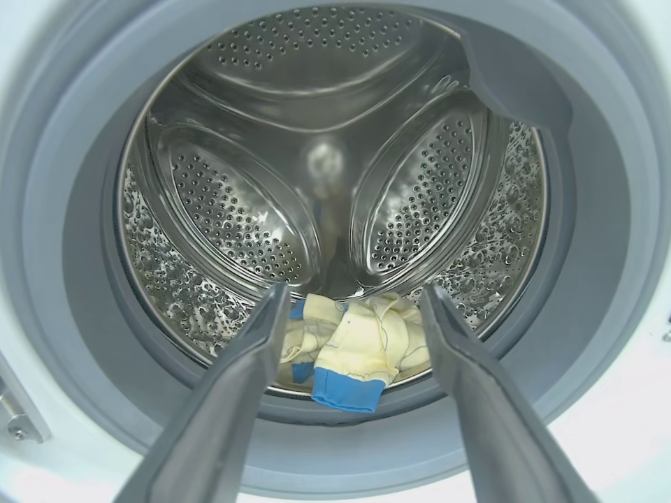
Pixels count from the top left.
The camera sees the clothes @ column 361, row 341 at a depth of 33.2 cm.
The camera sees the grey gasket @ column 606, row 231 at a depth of 16.8 cm.
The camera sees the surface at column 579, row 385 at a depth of 21.1 cm.
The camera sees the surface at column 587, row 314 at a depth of 19.2 cm.
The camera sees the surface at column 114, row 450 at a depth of 21.2 cm.
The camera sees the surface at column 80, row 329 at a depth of 16.9 cm.
